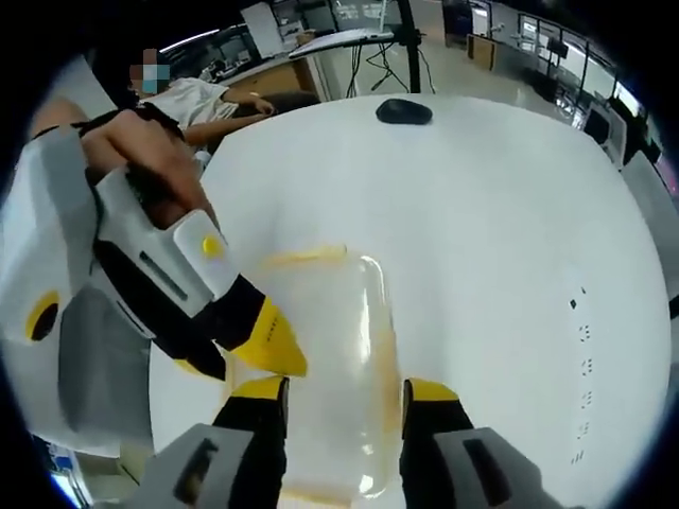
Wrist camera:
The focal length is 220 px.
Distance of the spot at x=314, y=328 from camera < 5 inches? No
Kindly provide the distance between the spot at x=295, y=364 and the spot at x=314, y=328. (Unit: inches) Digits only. 4.1
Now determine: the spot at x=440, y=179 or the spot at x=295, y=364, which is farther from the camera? spot at x=440, y=179
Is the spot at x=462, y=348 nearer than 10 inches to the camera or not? Yes
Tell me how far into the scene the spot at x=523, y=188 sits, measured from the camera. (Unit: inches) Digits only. 9.1
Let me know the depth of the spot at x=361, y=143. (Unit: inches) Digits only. 12.7
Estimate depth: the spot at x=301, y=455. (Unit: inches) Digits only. 6.2
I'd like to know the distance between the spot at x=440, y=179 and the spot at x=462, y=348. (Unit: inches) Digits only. 8.4
